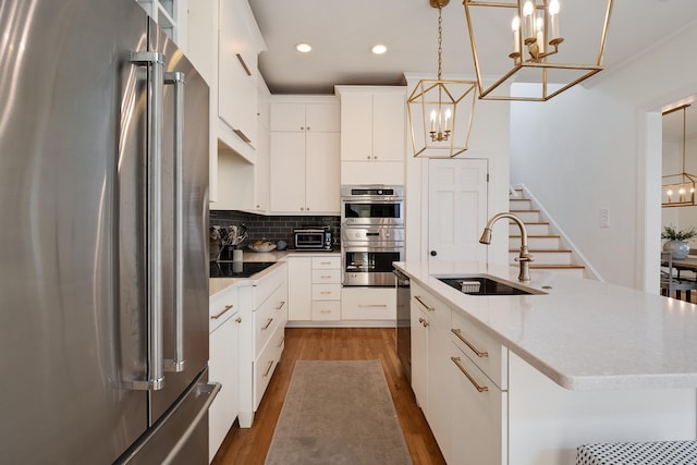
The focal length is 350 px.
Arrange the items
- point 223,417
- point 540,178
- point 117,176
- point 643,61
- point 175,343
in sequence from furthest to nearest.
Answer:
point 540,178 → point 643,61 → point 223,417 → point 175,343 → point 117,176

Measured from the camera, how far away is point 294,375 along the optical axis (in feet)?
8.88

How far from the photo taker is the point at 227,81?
2070 millimetres

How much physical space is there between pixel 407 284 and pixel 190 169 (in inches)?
65.4

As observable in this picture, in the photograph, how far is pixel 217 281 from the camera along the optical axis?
179 centimetres

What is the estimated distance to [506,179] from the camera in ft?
12.7

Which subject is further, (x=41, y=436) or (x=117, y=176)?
(x=117, y=176)

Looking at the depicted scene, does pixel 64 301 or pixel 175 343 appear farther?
pixel 175 343

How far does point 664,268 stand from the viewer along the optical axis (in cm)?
480

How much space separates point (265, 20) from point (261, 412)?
9.44 feet

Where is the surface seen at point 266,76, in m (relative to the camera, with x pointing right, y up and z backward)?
(-0.91, 1.73, -3.90)

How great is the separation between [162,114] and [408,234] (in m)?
3.25

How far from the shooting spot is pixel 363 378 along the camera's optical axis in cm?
264

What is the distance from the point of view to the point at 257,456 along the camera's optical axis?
1743mm

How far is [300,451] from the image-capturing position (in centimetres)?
178

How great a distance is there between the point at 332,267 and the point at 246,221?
47.4 inches

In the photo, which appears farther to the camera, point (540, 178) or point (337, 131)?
point (540, 178)

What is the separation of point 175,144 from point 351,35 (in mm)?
2673

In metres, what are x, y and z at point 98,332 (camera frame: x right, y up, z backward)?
(-0.45, -0.18, -0.64)

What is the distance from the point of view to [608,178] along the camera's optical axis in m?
3.71

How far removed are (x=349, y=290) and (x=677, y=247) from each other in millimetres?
3697

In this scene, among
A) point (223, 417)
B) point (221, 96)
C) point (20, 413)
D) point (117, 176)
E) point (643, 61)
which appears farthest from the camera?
point (643, 61)

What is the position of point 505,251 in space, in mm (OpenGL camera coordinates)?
(1764, -207, -3936)
